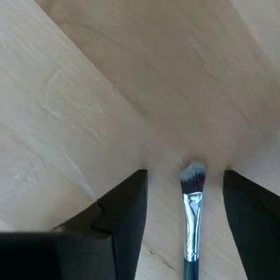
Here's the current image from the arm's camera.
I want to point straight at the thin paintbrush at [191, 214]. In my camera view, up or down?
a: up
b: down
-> b
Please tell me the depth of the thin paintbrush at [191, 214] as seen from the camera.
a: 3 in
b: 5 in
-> b
